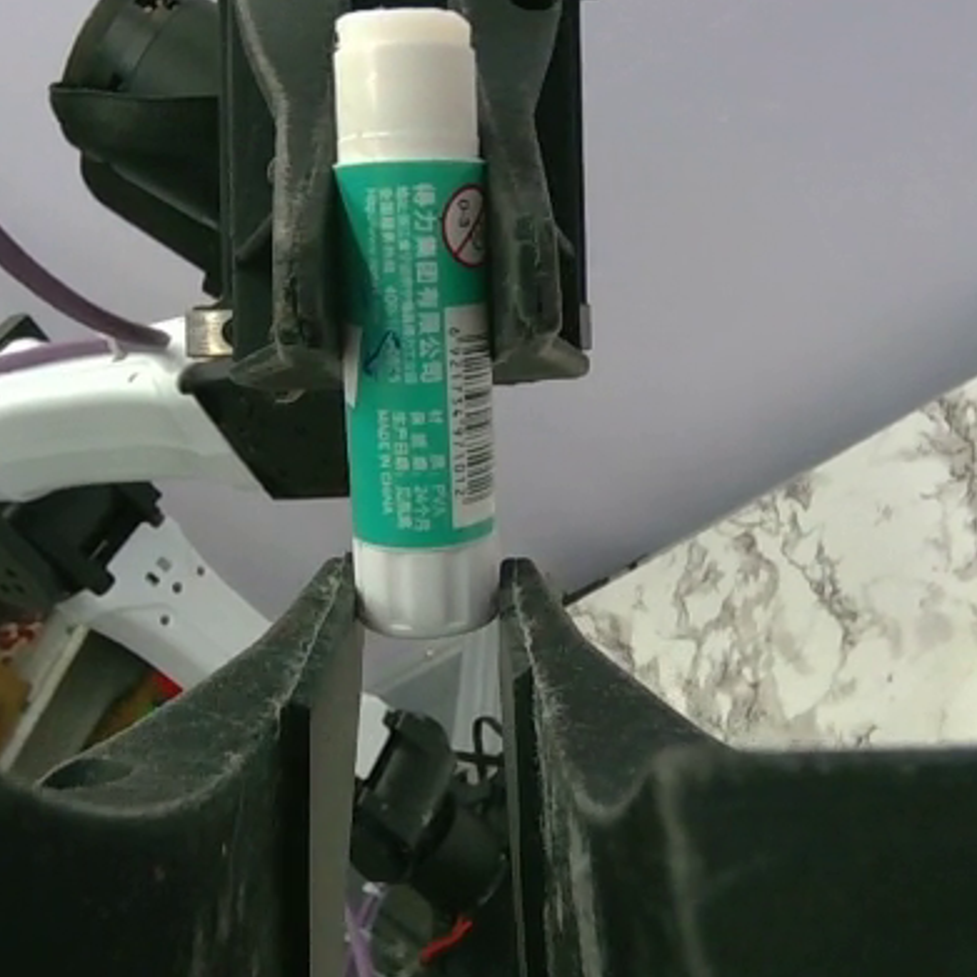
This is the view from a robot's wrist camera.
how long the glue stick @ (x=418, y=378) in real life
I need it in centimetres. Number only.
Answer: 7.6
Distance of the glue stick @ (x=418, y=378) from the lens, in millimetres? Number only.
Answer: 118
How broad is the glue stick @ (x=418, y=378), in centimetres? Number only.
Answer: 1.7
